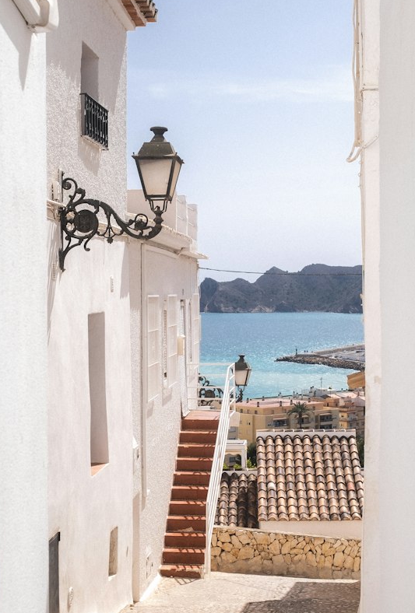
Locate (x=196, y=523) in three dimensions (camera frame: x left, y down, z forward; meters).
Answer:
(0.18, 3.54, 15.13)

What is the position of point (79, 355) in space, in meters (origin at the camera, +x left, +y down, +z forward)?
(1.27, 0.49, 9.24)

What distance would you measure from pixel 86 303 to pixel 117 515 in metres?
3.00

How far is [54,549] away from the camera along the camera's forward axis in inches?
318

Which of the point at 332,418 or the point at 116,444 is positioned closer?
the point at 116,444

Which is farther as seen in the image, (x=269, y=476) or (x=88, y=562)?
(x=269, y=476)

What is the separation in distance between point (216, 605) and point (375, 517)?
18.7 ft

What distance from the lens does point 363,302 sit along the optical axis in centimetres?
740

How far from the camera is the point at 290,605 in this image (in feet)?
36.2

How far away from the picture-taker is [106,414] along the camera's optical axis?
34.6 feet

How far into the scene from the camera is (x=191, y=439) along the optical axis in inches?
652

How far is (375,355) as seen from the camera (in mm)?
6780

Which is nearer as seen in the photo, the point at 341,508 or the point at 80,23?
the point at 80,23

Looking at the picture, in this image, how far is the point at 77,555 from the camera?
357 inches

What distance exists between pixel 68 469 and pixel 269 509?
30.4ft

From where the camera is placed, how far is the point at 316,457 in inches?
752

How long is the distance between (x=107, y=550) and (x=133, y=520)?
6.72 ft

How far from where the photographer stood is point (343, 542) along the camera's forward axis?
15985mm

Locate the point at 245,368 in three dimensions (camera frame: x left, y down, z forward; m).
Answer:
(-0.78, 1.28, 19.16)

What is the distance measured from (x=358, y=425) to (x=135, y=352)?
28782mm

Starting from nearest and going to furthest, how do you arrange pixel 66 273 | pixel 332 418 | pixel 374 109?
pixel 374 109
pixel 66 273
pixel 332 418

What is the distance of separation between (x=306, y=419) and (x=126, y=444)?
1076 inches

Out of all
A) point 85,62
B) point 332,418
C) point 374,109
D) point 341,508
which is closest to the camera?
point 374,109
